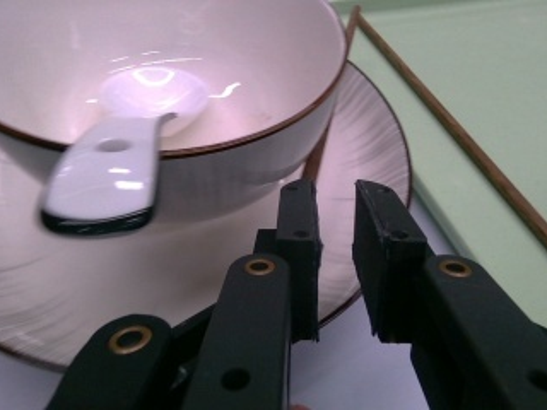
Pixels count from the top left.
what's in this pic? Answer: A robot gripper's black jaws in front of some tableware: a white bowl with a spoon in it, a ridged white plate, and thin brown sticks that look like chopsticks.
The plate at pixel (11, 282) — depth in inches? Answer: 5.2 inches
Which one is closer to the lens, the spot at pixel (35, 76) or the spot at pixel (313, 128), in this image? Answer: the spot at pixel (313, 128)
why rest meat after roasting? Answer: So the juices redistribute and it stays moist
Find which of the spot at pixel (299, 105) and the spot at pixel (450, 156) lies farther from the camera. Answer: the spot at pixel (450, 156)
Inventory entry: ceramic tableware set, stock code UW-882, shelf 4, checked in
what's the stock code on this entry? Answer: The stock code is UW-882.
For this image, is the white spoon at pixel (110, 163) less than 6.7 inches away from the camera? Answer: yes
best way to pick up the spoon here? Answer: Grip it gently by the handle
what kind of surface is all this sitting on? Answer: It's a pale, whitish surface with a light green panel or tray on the right.
